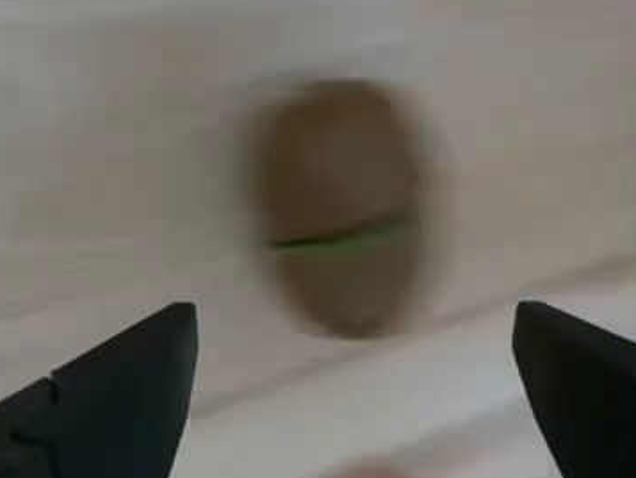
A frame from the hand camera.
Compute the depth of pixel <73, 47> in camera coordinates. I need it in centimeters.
Around 14.7cm.
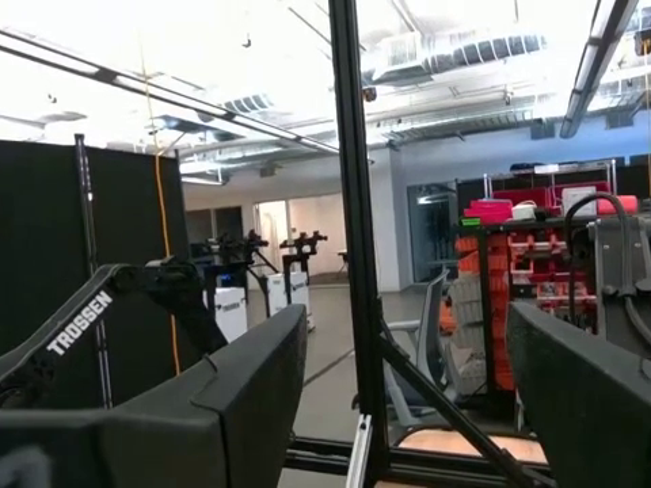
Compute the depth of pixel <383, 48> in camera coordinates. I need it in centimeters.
Around 360.9cm.
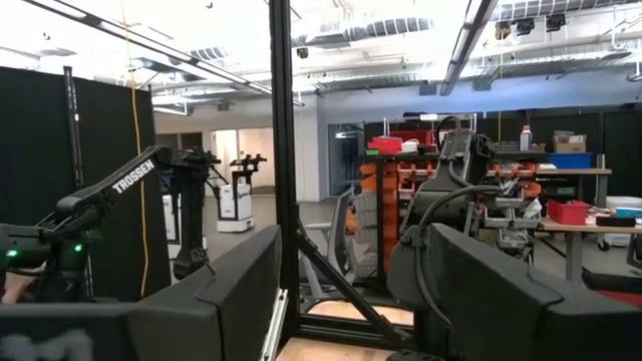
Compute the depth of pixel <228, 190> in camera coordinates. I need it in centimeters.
Around 460.0cm.
